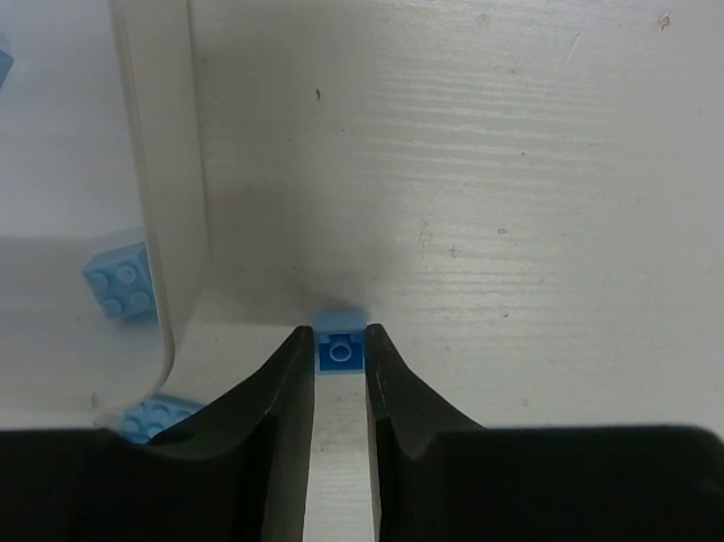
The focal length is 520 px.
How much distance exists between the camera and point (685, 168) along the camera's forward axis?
0.144m

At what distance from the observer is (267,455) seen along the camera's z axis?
0.221 ft

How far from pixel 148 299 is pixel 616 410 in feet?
0.529

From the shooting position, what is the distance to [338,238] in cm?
14.6

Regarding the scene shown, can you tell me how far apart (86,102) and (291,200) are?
5.5 cm

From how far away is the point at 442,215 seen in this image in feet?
0.476

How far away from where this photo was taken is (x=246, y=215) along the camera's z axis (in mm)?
141

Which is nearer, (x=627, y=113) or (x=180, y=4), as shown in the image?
(x=180, y=4)

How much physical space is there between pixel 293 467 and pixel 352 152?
0.080 metres

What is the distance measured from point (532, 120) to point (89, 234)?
12.3cm

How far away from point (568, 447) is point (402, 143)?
0.367ft

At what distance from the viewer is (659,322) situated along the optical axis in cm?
16.7

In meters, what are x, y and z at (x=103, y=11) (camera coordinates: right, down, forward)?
(-0.059, -0.059, 0.115)

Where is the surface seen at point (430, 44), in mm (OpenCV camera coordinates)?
(17, -55, 125)

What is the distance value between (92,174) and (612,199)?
142 mm

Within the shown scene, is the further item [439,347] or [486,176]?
[439,347]

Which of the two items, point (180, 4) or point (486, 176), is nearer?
point (180, 4)

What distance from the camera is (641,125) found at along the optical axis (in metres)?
0.137

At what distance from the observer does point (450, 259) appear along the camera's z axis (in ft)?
0.497

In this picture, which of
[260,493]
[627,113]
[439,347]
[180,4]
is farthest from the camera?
[439,347]

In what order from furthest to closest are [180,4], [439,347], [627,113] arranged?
1. [439,347]
2. [627,113]
3. [180,4]

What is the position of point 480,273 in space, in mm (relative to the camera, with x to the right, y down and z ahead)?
(35, 1, 154)

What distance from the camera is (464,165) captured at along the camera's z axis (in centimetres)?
13.9
